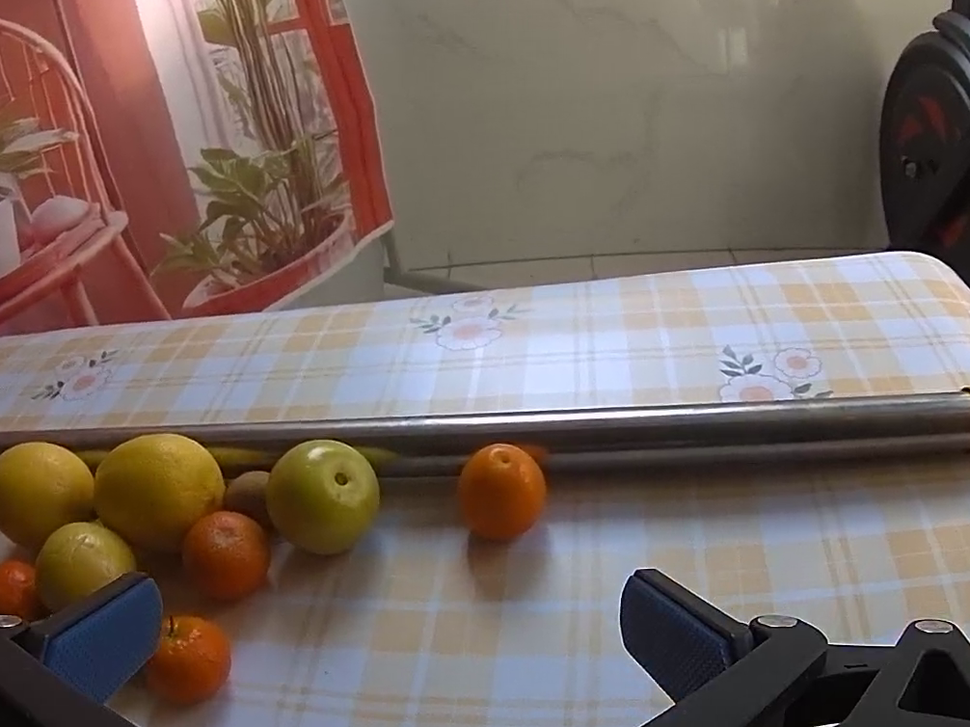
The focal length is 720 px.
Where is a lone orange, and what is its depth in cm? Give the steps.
Location: (502, 492)
Edge pixels: (502, 443), (502, 542)
Apparent size = 542 - 443 = 99 px
Physical size ≈ 4.0 cm
Depth = focal length * physical size / apparent size = 720 * 4.0 / 99 = 29.1 cm
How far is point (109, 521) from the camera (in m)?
0.30
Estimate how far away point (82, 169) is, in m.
0.82
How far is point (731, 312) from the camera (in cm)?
38.1
